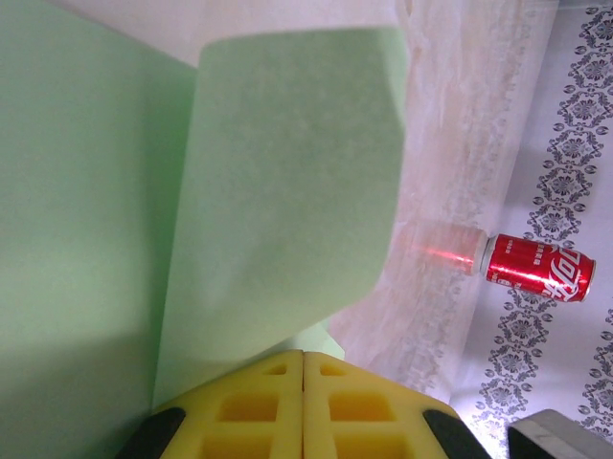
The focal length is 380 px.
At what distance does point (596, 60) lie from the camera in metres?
0.566

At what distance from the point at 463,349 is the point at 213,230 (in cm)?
63.9

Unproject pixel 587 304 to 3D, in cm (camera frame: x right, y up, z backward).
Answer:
(43.3, -10.8, -56.1)

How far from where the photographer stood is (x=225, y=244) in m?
0.062

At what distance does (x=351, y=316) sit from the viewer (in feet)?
0.443

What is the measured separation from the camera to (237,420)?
71 mm

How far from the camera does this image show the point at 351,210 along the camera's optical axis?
67 mm

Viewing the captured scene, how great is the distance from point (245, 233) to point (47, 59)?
34 millimetres

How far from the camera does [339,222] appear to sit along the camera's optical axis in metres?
0.067

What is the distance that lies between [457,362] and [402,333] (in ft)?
1.438

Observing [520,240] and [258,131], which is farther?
[520,240]

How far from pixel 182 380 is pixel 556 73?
0.732m

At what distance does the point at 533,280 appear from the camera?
0.459 m

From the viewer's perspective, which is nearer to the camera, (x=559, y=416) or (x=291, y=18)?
(x=291, y=18)

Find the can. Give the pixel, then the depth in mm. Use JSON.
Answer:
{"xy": [536, 268], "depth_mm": 456}

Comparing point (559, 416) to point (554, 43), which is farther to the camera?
point (554, 43)

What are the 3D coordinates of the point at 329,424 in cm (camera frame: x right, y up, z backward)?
(0.5, -3.1, -6.0)

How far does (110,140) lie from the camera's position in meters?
0.048
